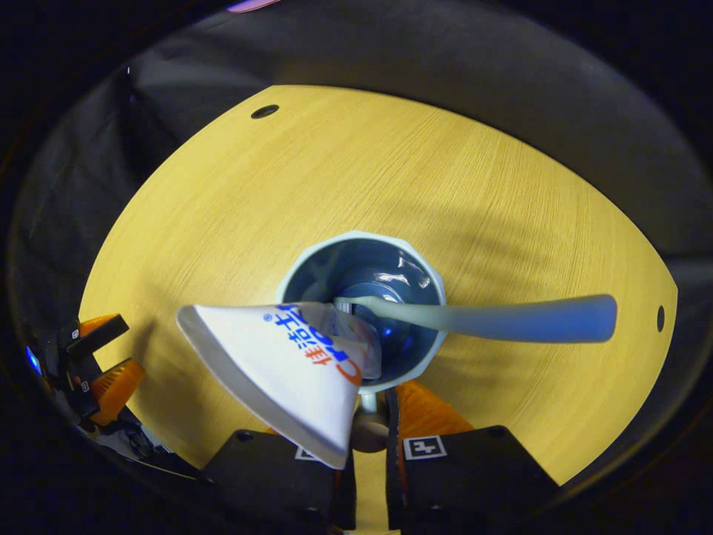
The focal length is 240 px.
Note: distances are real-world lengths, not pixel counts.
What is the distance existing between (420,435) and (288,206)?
244 millimetres

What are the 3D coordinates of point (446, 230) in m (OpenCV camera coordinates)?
(0.085, -0.040, 0.214)

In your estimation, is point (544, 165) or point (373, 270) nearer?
point (373, 270)

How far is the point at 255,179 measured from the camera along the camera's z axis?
0.257m

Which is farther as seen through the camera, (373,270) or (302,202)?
(302,202)

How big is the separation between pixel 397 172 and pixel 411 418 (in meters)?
0.247

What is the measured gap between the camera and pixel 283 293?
0.102 m

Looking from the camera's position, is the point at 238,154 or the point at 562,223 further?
the point at 238,154

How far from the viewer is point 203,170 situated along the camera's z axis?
28.0 cm

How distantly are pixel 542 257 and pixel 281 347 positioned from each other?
25.4 centimetres

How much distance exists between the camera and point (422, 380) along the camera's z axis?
0.177 meters

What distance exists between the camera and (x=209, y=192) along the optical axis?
0.857ft

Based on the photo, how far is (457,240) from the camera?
0.210m

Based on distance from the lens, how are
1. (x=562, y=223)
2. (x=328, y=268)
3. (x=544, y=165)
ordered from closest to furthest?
(x=328, y=268), (x=562, y=223), (x=544, y=165)

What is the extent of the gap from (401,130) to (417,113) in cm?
6.1

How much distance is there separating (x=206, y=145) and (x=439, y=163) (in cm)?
38.1

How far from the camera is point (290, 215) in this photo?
235 mm

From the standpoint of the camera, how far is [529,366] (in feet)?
0.543

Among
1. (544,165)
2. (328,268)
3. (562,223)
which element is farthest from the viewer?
(544,165)

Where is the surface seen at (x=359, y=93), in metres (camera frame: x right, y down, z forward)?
(0.001, -0.330, 0.301)

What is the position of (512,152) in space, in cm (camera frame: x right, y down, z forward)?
(20.8, -17.9, 23.7)

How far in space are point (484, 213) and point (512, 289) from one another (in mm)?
91

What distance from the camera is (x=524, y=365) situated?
0.167 meters
